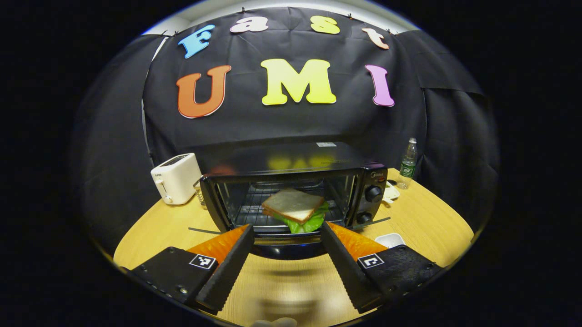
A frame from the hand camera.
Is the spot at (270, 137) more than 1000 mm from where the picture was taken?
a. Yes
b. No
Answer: b. No
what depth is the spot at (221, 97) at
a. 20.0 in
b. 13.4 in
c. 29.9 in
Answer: a. 20.0 in
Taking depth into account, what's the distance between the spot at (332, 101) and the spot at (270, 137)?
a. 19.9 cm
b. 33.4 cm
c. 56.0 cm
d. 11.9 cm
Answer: b. 33.4 cm
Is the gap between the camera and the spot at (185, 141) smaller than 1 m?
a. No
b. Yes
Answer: b. Yes
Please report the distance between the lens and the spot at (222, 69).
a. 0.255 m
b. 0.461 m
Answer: b. 0.461 m
